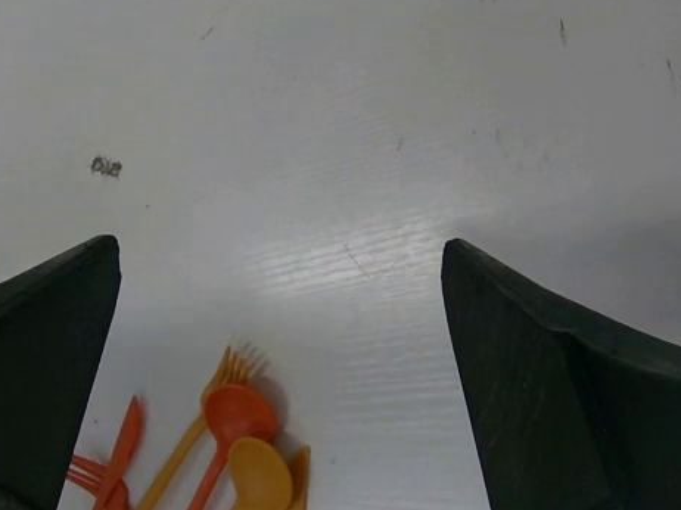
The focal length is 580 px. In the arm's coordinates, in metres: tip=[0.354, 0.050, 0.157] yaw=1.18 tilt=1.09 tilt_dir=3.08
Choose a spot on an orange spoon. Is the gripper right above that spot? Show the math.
Orange spoon: pixel (236, 410)
Going straight down, the gripper lands at: (447, 251)
Offset right in the image ≈ -0.110 m
Offset up in the image ≈ -0.083 m
Image right, in the arm's axes = (cos(yaw), sin(yaw)) = (cos(1.18), sin(1.18)) = (0.381, 0.925)
Image up, in the arm's axes = (-sin(yaw), cos(yaw)) = (-0.925, 0.381)
Move = offset right × image right + offset up × image up = -0.110 × (0.381, 0.925) + (-0.083) × (-0.925, 0.381) = (0.035, -0.133) m
Target = tip + move = (0.354, 0.050) + (0.035, -0.133) = (0.389, -0.083) m
Distance to move = √(0.035² + (-0.133)²) = 0.138 m
Lined up (within 0.02 m)? 0.138 ≥ 0.02, so no
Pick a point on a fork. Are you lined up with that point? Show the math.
Fork: pixel (233, 369)
Going straight down, the gripper lands at: (447, 251)
Offset right in the image ≈ -0.119 m
Offset up in the image ≈ -0.064 m
Image right, in the arm's axes = (cos(yaw), sin(yaw)) = (cos(1.18), sin(1.18)) = (0.381, 0.925)
Image up, in the arm's axes = (-sin(yaw), cos(yaw)) = (-0.925, 0.381)
Move = offset right × image right + offset up × image up = -0.119 × (0.381, 0.925) + (-0.064) × (-0.925, 0.381) = (0.014, -0.134) m
Target = tip + move = (0.354, 0.050) + (0.014, -0.134) = (0.368, -0.084) m
Distance to move = √(0.014² + (-0.134)²) = 0.135 m
Lined up (within 0.02 m)? 0.135 ≥ 0.02, so no
